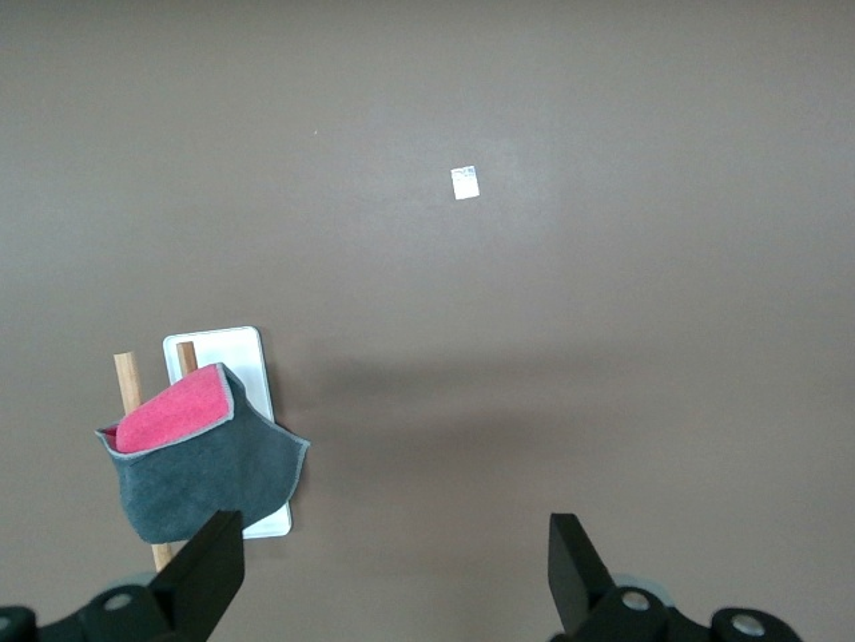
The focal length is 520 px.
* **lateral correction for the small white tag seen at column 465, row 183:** right
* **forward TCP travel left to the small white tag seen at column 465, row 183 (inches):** 15
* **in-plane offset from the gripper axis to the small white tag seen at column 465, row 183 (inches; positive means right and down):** (2, -7)
